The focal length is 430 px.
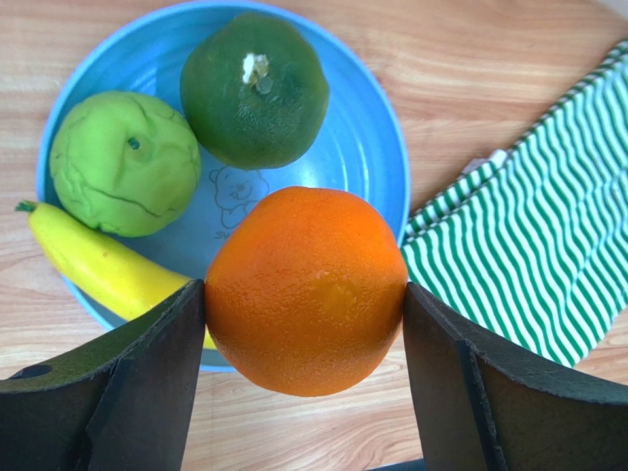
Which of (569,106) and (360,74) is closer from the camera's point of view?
(360,74)

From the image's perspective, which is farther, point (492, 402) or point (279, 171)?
point (279, 171)

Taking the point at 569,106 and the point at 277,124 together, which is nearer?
the point at 277,124

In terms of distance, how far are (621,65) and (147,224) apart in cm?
34.9

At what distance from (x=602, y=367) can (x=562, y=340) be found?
0.07 metres

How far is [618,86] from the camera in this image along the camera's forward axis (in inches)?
12.43

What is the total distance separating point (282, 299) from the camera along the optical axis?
122mm

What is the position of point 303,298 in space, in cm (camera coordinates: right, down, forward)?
(-0.3, 1.8, 12.2)

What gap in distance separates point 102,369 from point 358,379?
88 mm

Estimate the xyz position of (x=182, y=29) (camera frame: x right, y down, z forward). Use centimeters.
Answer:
(-6.7, -10.5, 21.5)

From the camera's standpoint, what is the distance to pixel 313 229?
0.13 metres

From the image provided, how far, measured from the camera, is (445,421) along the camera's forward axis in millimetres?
98

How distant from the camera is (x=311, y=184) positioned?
10.38 inches

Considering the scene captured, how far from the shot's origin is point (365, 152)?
0.872 ft

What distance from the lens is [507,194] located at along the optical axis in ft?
0.97

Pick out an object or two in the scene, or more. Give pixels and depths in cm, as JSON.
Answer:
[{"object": "blue plate", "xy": [366, 157], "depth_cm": 26.7}]

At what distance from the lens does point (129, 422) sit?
79 millimetres

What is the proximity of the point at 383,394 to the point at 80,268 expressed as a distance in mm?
223
